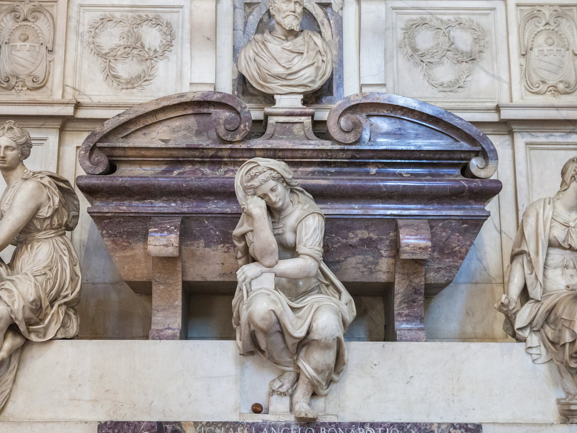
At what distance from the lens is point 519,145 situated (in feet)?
25.6

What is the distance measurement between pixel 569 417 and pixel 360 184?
6.78 ft

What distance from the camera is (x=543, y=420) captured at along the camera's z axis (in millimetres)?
5789

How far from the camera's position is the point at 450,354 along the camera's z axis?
231 inches

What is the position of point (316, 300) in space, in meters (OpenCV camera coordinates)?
(0.17, 0.53, 5.71)

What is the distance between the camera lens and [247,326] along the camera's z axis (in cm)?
561

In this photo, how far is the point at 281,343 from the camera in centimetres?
562

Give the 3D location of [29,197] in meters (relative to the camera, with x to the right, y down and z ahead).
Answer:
(-1.72, -0.13, 6.10)

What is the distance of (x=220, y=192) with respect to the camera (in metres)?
6.46

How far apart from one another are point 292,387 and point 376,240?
139 centimetres

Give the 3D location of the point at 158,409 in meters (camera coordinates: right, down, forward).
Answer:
(-0.81, 1.20, 5.73)

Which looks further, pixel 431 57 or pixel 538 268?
pixel 431 57

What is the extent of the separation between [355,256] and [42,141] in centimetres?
294

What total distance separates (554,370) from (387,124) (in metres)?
2.16

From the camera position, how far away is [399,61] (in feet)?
26.5

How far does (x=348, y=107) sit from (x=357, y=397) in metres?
2.19

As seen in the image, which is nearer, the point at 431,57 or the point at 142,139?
the point at 142,139

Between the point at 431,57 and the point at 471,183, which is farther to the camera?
the point at 431,57

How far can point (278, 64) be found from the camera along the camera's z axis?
746 cm

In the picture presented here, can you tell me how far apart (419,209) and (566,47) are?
2.61 meters

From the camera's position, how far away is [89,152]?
6.58 metres
